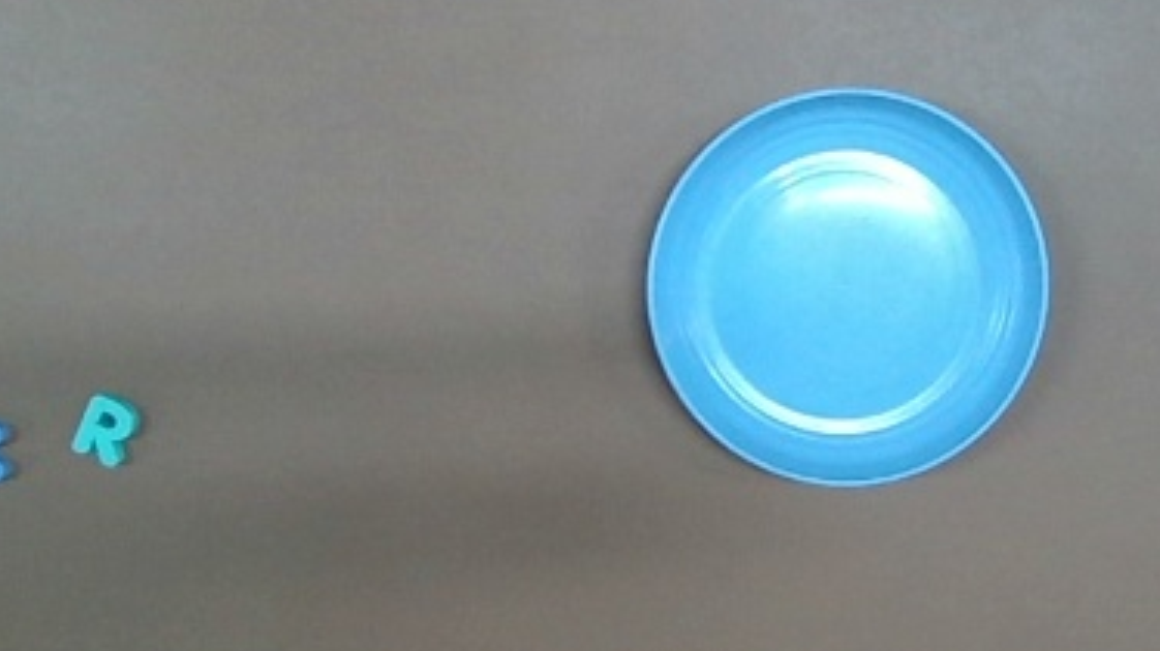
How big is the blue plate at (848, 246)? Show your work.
Actual size ≈ 19.7 cm
Edges: (649, 288), (1046, 288)
Size in pixels = 1046 − 649 = 397 px
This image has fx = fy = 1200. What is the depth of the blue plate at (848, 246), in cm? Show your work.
Distance = focal length × actual size ÷ size in pixels = 1200 × 19.7 ÷ 397 = 59.5 cm
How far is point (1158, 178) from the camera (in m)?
0.610
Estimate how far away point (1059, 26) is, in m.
0.603
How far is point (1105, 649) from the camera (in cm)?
63.6
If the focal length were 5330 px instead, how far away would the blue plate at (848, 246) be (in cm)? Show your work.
Distance = focal length × actual size ÷ size in pixels = 5330 × 19.7 ÷ 397 = 264.5 cm
